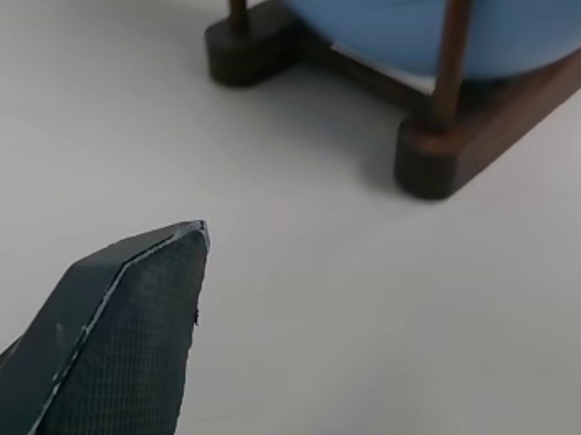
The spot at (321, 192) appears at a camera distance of 21.7 cm.
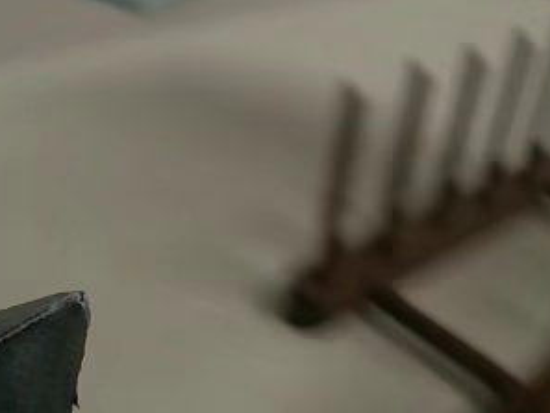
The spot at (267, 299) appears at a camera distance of 29.5 cm.
